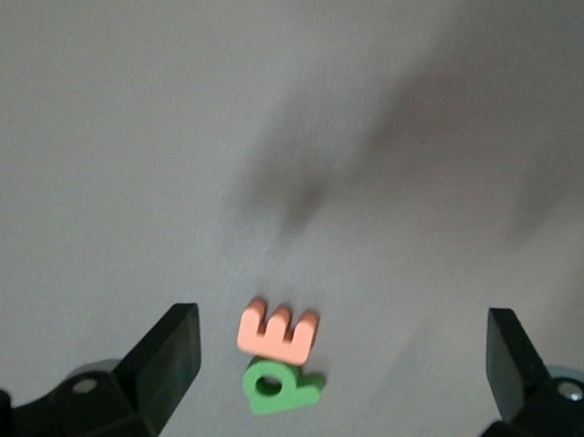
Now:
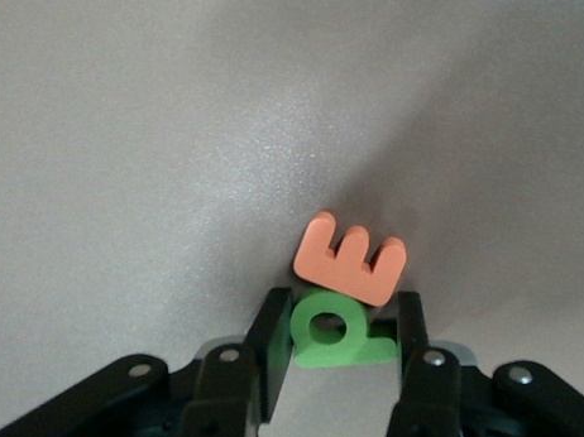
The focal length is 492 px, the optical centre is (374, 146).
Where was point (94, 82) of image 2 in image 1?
[82, 231]
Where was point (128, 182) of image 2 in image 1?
[117, 296]
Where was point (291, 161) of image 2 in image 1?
[226, 268]
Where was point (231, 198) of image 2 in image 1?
[190, 299]
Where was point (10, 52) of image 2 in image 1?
[23, 218]
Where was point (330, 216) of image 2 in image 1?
[259, 304]
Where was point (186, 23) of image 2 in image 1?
[137, 183]
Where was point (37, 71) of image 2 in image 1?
[43, 228]
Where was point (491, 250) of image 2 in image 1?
[378, 315]
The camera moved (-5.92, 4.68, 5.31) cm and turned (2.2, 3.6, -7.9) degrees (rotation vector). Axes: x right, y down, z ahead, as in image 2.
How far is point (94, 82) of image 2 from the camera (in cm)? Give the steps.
In image 1: (82, 231)
Lens distortion: small
Without the rotation = (82, 231) rotated by (-2.2, -3.6, 7.9) degrees = (26, 209)
Disparity in y = 209 - 82 = 127 px
Pixels from centre = 209 - 146 = 63 px
Depth = (focal length × move down - pixels from centre × move ahead) / disparity = (492 × 4.68 - 63 × 5.31) / 127 = (2302.56 - 334.53) / 127 = 1968.03 / 127 = 15.5 cm
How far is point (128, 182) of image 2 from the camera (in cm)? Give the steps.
In image 1: (117, 296)
Lens distortion: small
Without the rotation = (117, 296) rotated by (-2.2, -3.6, 7.9) degrees = (52, 282)
Disparity in y = 282 - 182 = 100 px
Pixels from centre = 282 - 146 = 136 px
Depth = (focal length × move down - pixels from centre × move ahead) / disparity = (492 × 4.68 - 136 × 5.31) / 100 = (2302.56 - 722.16) / 100 = 1580.4 / 100 = 15.8 cm
